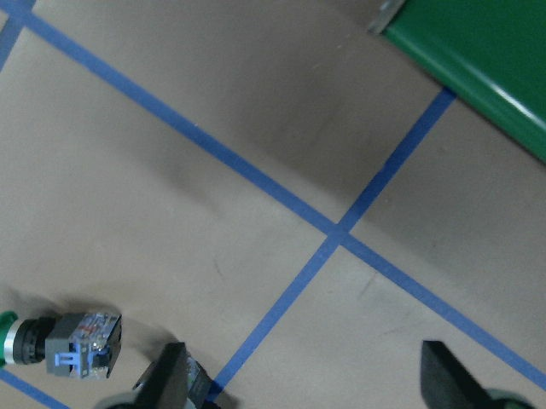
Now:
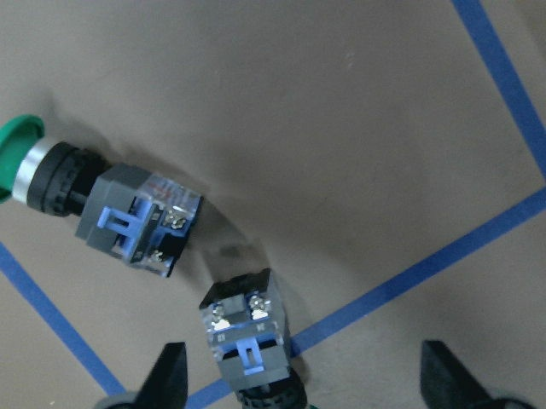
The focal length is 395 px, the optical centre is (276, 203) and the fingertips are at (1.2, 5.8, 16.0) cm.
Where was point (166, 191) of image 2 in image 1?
[91, 327]
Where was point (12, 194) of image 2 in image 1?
[6, 361]
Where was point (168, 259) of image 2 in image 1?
[104, 368]
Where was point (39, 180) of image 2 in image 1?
[16, 349]
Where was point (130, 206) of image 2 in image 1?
[69, 348]
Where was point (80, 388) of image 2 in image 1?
out of view
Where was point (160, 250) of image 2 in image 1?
[95, 366]
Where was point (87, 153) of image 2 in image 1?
[40, 321]
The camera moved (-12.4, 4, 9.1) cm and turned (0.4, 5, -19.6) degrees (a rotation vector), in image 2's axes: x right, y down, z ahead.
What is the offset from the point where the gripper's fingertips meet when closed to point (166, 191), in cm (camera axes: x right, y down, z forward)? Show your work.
In image 1: (91, 327)
Lens distortion: small
With the camera's turn undone = (91, 327) rotated by (-0.4, -5, 19.6) degrees = (14, 257)
Shift in x = 14 − 166 = -152 px
Pixels from centre = 14 − 276 = -262 px
Depth = (focal length × move right − pixels from centre × move ahead) ÷ shift = (395 × (-12.4) − (-262) × 9.1) ÷ (-152) = (-4898 − (-2384.2)) ÷ (-152) = -2513.8 ÷ (-152) = 16.5 cm
Right of the camera = (x − centre x) × depth ÷ focal length = (166 − 276) × 16.5 ÷ 395 = -4.6 cm
Down from the camera = (y − centre y) × depth ÷ focal length = (191 − 203) × 16.5 ÷ 395 = -0.5 cm
Offset = (right, down, depth) − fingertips = (-4.6, -0.5, 16.5) − (1.2, 5.8, 16.0) = (-5.8, -6.3, 0.5) cm
Would closing now pinch that exact spot? no
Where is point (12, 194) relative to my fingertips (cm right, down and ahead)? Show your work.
In image 1: (6, 361)
Lens distortion: small
With the camera's turn undone = (6, 361) rotated by (-0.4, -5, 19.6) degrees = (-90, 262)
Shift in x = -90 − 12 = -102 px
Pixels from centre = -90 − 276 = -366 px
Depth = (focal length × move right − pixels from centre × move ahead) ÷ shift = (395 × (-12.4) − (-366) × 9.1) ÷ (-102) = (-4898 − (-3330.6)) ÷ (-102) = -1567.4 ÷ (-102) = 15.4 cm
Right of the camera = (x − centre x) × depth ÷ focal length = (12 − 276) × 15.4 ÷ 395 = -10.3 cm
Down from the camera = (y − centre y) × depth ÷ focal length = (194 − 203) × 15.4 ÷ 395 = -0.4 cm
Offset = (right, down, depth) − fingertips = (-10.3, -0.4, 15.4) − (1.2, 5.8, 16.0) = (-11.5, -6.2, -0.6) cm
Would closing now pinch that exact spot? no
